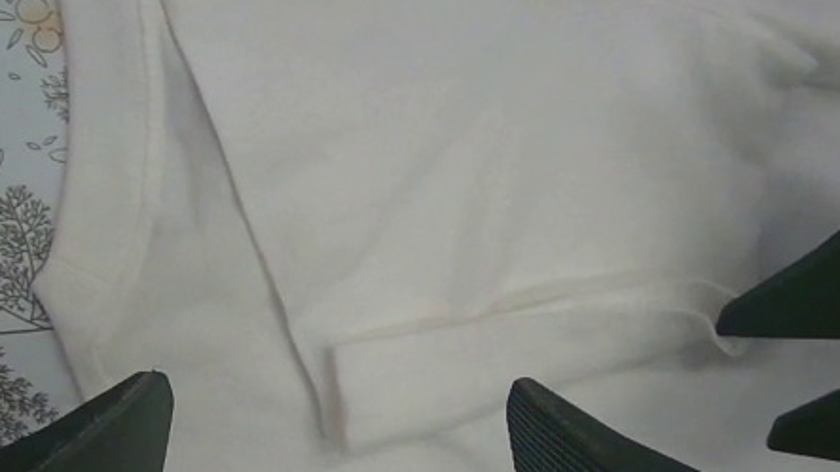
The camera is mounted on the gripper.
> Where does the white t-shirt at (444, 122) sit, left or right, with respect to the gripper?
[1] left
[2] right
2
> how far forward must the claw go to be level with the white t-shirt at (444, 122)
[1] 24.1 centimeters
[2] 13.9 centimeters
2
